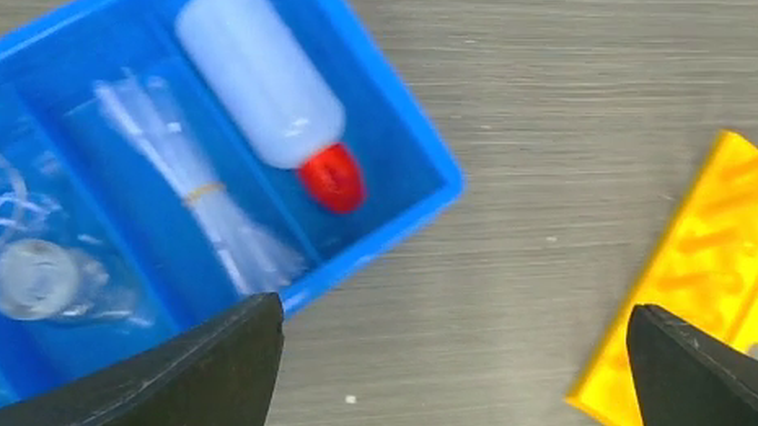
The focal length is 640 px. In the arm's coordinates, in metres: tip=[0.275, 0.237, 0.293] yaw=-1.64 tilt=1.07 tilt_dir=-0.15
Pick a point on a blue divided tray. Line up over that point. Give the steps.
Blue divided tray: pixel (17, 95)
Going straight down, the gripper lands at: (398, 352)
Gap right in the picture ≈ -0.213 m
Gap up in the picture ≈ 0.133 m
Picture right, in the arm's axes = (cos(yaw), sin(yaw)) = (cos(-1.64), sin(-1.64)) = (-0.069, -0.998)
Picture up, in the arm's axes = (-sin(yaw), cos(yaw)) = (0.998, -0.069)
Move = gap right * picture right + gap up * picture up = -0.213 * (-0.069, -0.998) + 0.133 * (0.998, -0.069) = (0.147, 0.203) m
New position = tip + move = (0.275, 0.237) + (0.147, 0.203) = (0.422, 0.440) m
Length of the move = sqrt(0.147^2 + 0.203^2) = 0.251 m
Lined up to begin with (within 0.02 m)? 0.251 >= 0.02, so no
